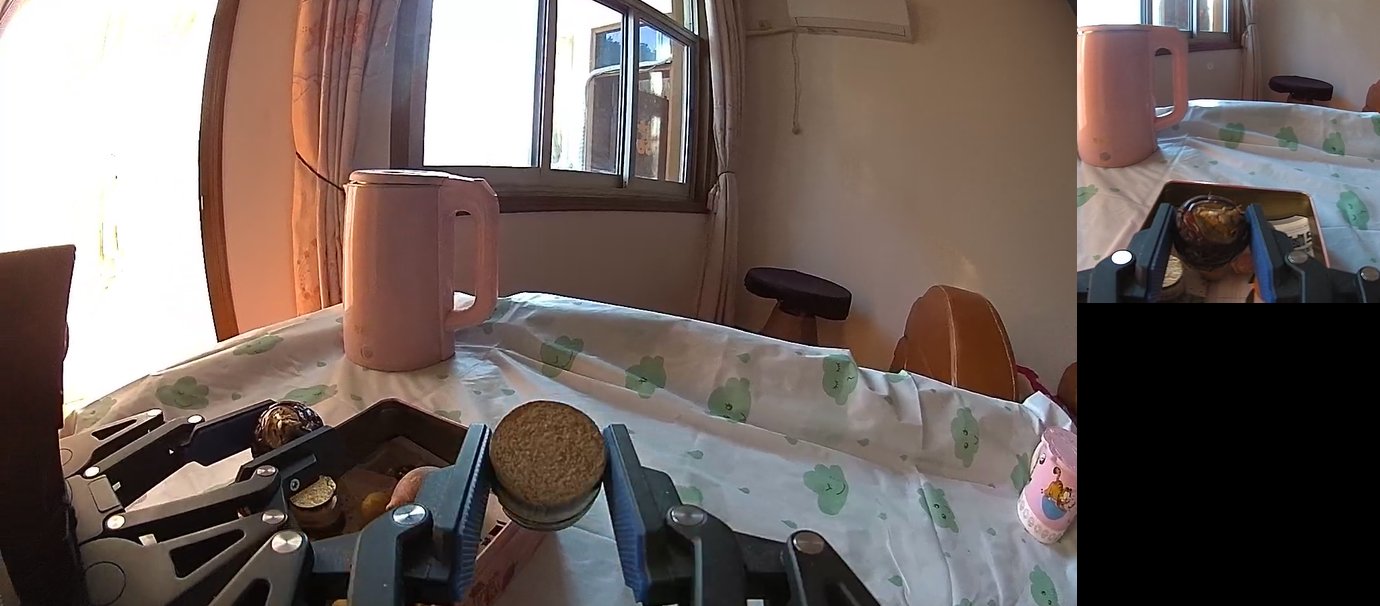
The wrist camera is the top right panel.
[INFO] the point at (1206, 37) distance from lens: 185.8 centimeters.
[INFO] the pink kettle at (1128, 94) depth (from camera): 33.0 centimeters.
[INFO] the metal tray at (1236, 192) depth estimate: 24.6 centimeters.
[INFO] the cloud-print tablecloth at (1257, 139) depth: 41.7 centimeters.
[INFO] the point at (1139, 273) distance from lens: 6.9 centimeters.
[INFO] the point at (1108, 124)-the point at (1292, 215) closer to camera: The point at (1292, 215).
